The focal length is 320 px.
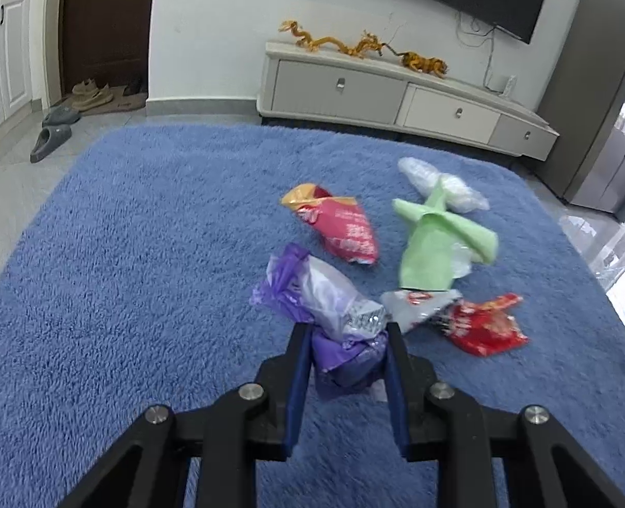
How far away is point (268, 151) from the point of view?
1.039 ft

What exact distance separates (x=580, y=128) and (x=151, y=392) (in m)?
2.262

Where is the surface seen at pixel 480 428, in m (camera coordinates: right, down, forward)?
(0.038, 0.042, 0.058)

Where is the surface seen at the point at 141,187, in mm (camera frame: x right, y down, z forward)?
(-156, -58, 251)

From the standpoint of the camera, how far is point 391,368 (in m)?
0.094

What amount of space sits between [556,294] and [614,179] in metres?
2.266

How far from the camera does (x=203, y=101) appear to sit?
1.407 metres

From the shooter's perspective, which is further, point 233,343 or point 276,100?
point 276,100

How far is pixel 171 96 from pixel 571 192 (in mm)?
2407

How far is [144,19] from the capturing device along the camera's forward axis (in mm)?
1356

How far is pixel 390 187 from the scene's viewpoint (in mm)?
303

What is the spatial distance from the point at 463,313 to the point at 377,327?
0.310 ft

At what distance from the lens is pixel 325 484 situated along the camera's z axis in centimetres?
12.0

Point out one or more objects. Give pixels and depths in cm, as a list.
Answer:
- purple bag (321, 308): 11.7 cm

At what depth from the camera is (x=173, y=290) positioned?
18.6 centimetres

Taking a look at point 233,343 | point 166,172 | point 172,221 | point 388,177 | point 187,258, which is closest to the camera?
point 233,343

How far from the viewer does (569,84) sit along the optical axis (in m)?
1.324
